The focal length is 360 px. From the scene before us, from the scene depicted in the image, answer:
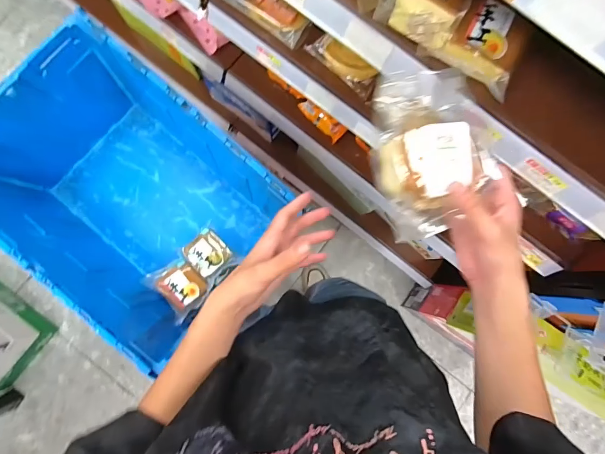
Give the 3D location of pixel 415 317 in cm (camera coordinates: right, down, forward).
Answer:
(45.1, 36.2, 143.3)

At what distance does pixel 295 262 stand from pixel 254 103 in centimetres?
80.0

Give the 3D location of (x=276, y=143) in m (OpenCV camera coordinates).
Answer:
(-0.094, -0.306, 1.312)

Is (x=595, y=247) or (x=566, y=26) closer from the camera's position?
(x=566, y=26)

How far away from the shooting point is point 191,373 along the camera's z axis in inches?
15.23

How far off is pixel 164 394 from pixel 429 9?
0.540 m

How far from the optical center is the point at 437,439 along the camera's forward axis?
248 mm

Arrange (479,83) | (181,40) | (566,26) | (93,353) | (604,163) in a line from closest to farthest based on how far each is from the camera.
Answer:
(566,26) → (479,83) → (604,163) → (181,40) → (93,353)

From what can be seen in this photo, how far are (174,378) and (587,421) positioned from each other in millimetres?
1791

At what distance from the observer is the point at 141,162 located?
3.147 ft

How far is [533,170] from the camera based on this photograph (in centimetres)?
50.0

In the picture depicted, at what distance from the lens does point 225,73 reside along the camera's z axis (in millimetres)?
1020

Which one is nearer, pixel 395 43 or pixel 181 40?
pixel 395 43

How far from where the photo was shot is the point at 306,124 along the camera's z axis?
3.326 ft

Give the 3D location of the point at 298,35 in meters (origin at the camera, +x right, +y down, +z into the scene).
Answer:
(-0.007, -0.375, 0.702)

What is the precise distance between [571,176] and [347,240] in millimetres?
990

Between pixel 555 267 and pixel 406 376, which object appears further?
pixel 555 267

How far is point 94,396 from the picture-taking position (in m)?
1.342

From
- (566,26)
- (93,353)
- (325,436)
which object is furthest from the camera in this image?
(93,353)

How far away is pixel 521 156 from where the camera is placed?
49.9cm

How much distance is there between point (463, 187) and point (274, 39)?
0.556 meters

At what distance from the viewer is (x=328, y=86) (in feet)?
2.384

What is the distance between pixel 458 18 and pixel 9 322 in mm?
1507
